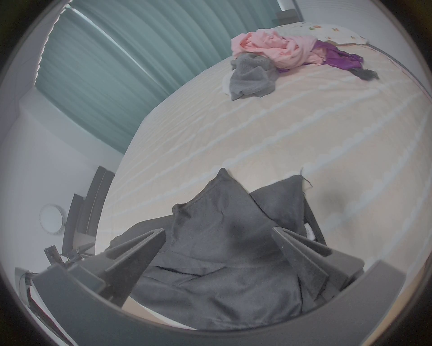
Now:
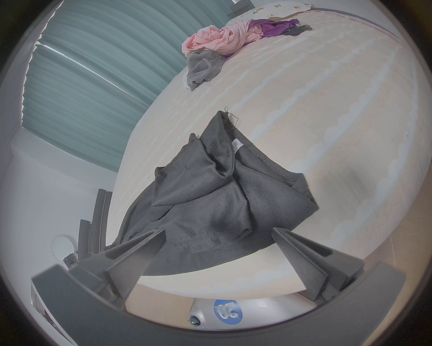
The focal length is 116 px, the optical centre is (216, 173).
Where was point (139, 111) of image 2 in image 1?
[158, 98]
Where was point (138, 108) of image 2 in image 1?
[157, 95]
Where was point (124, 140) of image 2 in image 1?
[135, 123]
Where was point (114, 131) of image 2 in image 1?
[127, 112]
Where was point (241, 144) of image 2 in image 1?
[312, 234]
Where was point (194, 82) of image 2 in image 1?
[241, 92]
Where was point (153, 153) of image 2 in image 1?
[172, 168]
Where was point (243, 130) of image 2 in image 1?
[316, 212]
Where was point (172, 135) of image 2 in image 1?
[204, 158]
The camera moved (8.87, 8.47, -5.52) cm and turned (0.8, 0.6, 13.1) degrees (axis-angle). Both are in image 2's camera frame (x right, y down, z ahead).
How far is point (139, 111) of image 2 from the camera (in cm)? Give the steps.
In image 1: (158, 98)
Lens distortion: too large to triangulate
Depth by eye ≈ 134.3 cm
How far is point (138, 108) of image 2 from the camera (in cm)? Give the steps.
In image 1: (157, 95)
Lens distortion: too large to triangulate
Depth by eye ≈ 130.1 cm
